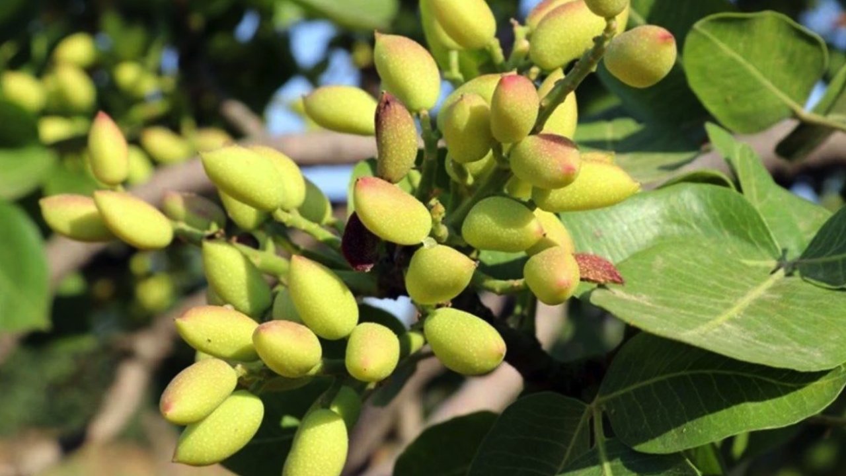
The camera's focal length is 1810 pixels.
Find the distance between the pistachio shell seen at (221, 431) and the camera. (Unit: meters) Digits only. 0.381
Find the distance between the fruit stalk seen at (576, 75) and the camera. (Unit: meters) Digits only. 0.374
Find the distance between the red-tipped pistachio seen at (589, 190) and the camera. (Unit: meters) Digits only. 0.384
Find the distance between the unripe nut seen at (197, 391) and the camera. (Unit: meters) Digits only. 0.375
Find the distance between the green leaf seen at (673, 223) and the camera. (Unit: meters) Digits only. 0.442
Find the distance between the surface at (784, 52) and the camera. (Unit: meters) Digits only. 0.507
